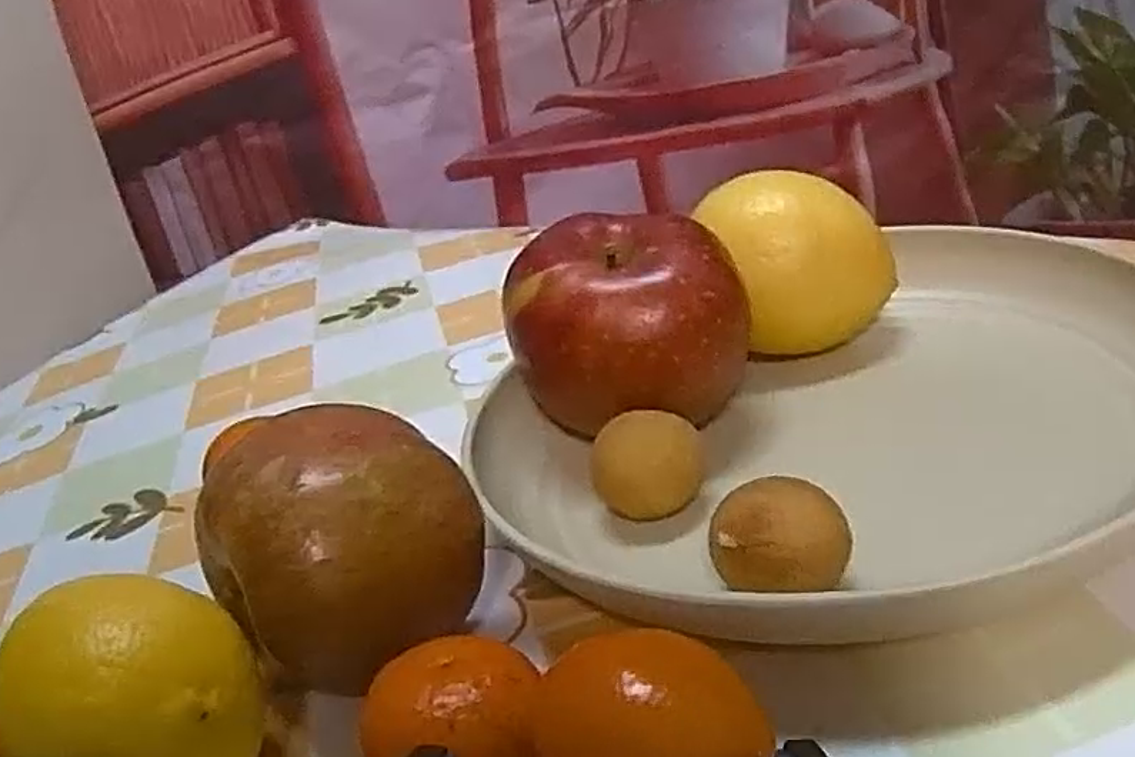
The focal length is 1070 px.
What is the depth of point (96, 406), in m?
0.460
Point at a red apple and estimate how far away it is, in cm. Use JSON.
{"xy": [624, 339], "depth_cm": 26.1}
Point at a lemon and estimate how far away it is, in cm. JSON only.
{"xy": [801, 254], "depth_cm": 29.9}
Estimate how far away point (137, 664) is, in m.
0.186
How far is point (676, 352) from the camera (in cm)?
26.4
